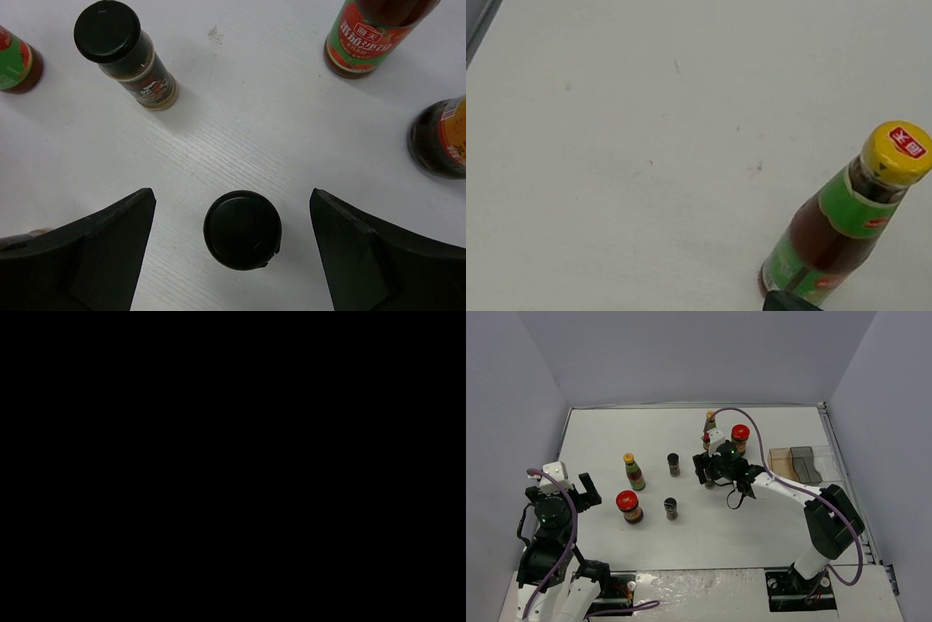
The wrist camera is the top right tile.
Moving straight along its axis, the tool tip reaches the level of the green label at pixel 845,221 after 12 cm.
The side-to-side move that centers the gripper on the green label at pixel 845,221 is 13 cm to the right.
